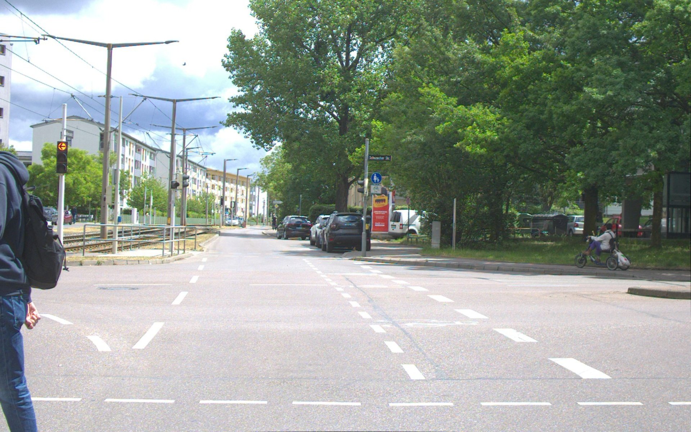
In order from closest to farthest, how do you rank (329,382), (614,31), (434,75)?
1. (329,382)
2. (614,31)
3. (434,75)

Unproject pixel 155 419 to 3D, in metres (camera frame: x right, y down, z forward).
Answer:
(-1.29, 1.43, 8.51)

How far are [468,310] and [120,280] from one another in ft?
29.5

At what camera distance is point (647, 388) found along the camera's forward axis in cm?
1013

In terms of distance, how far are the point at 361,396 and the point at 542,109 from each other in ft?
108

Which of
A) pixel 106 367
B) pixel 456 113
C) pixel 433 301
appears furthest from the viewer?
pixel 456 113

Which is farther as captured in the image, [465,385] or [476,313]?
[476,313]

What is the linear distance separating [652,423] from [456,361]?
360 cm

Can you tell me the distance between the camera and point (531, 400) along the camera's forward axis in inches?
375

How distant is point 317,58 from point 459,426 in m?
72.2

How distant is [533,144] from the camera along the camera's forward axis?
41.0m

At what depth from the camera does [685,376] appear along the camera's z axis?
10846 mm

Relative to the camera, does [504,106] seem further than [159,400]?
Yes

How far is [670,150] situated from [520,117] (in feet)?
32.0

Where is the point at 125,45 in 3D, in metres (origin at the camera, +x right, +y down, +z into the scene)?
(-10.71, -8.13, 60.61)

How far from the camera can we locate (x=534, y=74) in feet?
142

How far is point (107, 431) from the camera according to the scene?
8080 mm

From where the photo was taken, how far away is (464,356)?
1235 cm

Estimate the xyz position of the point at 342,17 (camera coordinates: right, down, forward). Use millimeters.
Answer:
(-61, -12486, 79928)

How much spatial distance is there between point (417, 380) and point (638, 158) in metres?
24.6

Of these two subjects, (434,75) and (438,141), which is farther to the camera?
(434,75)

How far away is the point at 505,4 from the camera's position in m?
47.8

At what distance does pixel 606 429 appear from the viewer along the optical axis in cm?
824
